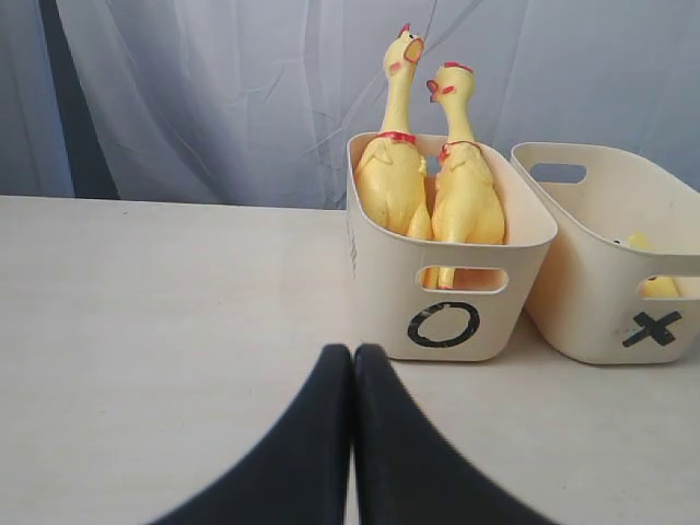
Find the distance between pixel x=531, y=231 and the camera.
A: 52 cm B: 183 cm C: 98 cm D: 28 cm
A
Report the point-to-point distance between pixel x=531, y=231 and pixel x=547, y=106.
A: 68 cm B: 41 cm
B
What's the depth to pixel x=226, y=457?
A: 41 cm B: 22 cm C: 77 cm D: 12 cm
A
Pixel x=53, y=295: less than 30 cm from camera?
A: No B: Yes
A
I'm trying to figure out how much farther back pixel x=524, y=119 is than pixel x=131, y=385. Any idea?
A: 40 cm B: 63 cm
A
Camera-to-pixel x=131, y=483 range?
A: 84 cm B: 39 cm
B
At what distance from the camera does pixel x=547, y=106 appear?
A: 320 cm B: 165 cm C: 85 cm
C
